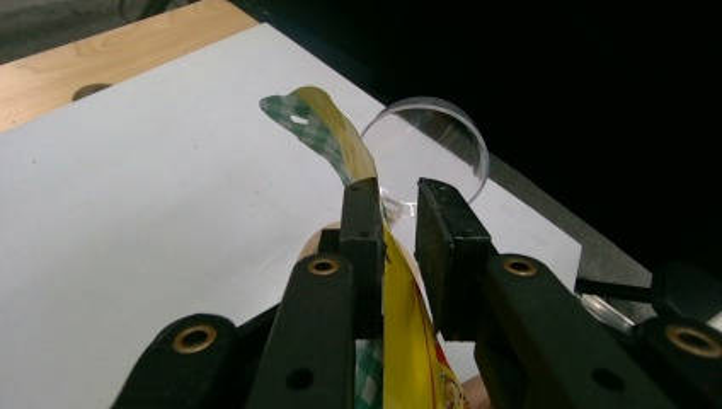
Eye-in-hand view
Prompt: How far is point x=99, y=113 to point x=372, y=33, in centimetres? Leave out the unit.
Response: 86.9

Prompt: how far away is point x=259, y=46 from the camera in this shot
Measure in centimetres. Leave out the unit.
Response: 46.3

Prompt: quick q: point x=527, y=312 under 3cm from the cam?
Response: Nope

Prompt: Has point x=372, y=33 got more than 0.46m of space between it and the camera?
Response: Yep

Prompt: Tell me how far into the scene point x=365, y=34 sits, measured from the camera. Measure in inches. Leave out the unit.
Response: 42.1

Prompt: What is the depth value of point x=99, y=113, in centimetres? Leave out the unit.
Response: 33.4

